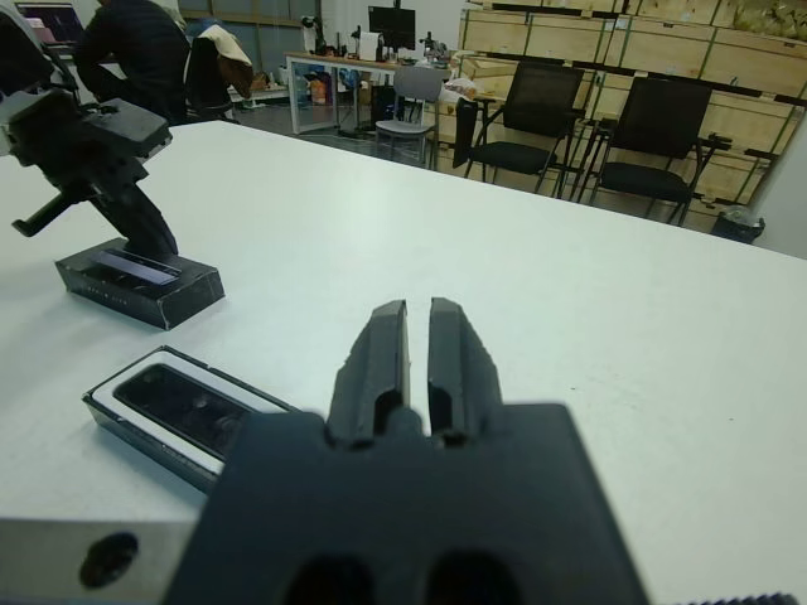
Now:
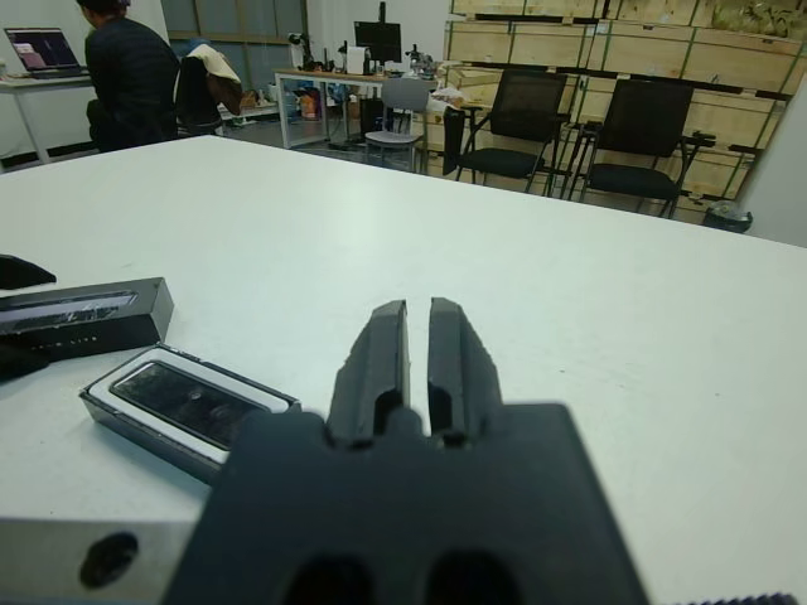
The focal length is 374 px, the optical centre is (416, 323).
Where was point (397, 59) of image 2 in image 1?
[411, 47]
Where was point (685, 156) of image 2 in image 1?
[700, 159]
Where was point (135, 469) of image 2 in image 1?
[138, 477]
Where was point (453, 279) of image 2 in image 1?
[462, 285]
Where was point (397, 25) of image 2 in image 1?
[412, 12]
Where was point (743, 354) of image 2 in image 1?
[755, 377]
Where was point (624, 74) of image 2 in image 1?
[642, 72]
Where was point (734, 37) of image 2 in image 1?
[755, 38]
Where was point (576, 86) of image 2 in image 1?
[593, 82]
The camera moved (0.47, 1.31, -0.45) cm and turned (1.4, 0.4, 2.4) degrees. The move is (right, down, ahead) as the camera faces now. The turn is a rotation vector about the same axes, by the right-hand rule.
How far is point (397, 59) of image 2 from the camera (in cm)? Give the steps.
In image 1: (411, 47)
Lens distortion: small
With the camera's turn undone = (411, 47) rotated by (-1.4, -0.4, -2.4) degrees = (397, 61)
Parallax in y = 61 - 59 = 2 px, too small to triangulate
Estimated depth: about 389.8 cm
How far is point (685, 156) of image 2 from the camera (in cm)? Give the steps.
In image 1: (700, 159)
Lens distortion: small
With the camera's turn undone = (700, 159) rotated by (-1.4, -0.4, -2.4) degrees = (686, 159)
Parallax in y = 159 - 156 = 3 px, too small to triangulate
Estimated depth: about 217.8 cm
